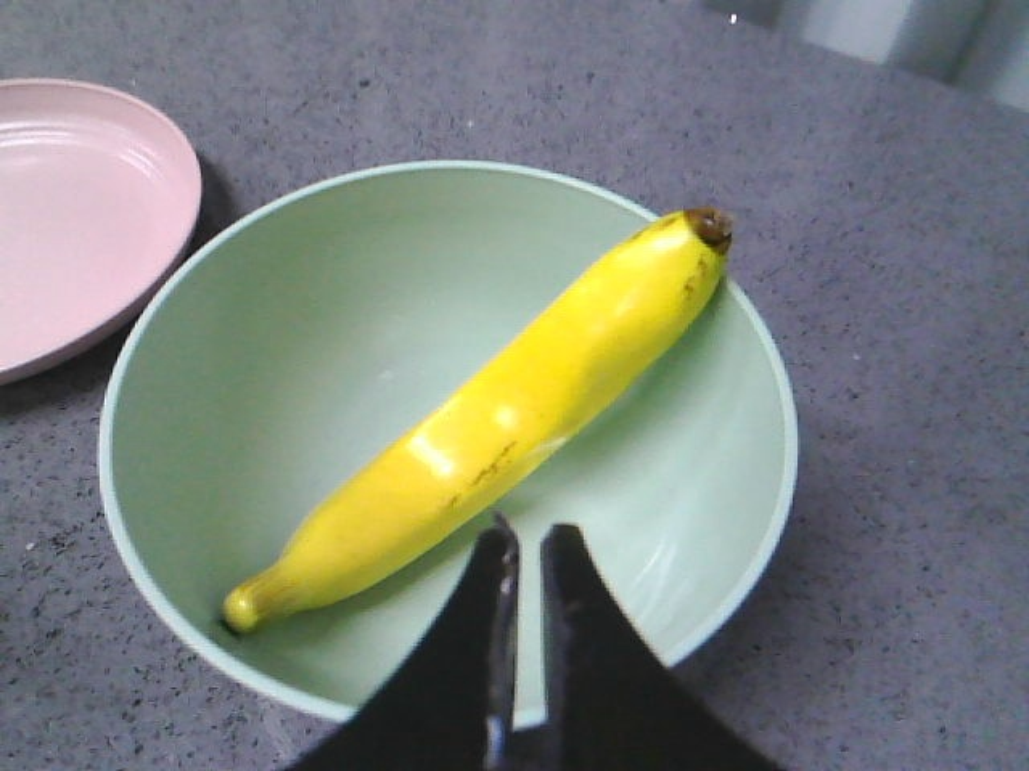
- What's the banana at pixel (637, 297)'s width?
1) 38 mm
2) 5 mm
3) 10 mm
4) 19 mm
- 1)
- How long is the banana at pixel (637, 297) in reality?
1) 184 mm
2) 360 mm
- 1)
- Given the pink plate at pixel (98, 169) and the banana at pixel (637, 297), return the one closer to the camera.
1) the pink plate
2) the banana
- 2)
